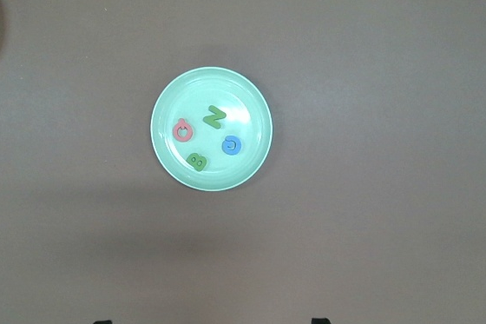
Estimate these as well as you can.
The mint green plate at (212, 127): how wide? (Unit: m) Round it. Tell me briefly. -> The mint green plate at (212, 127) is approximately 0.20m in width.
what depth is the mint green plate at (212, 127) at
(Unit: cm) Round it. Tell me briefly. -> The estimated depth of the mint green plate at (212, 127) from the camera is 57cm.
